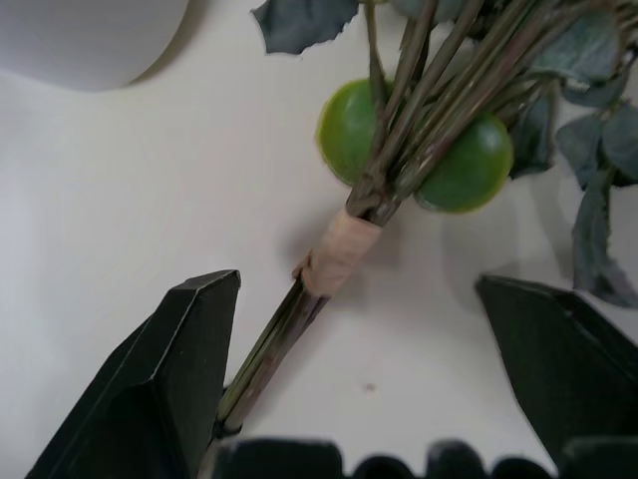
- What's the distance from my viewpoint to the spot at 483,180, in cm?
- The range from the camera to the spot at 483,180 is 9.3 centimetres.
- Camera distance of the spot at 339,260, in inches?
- The distance from the camera to the spot at 339,260 is 3.9 inches.
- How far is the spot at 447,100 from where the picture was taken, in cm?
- Along the camera's viewing axis, the spot at 447,100 is 8.8 centimetres out.
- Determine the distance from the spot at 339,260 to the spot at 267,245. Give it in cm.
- Measured point to point, the spot at 339,260 and the spot at 267,245 are 3.3 centimetres apart.
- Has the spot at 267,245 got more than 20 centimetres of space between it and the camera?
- no
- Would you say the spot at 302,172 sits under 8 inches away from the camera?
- yes
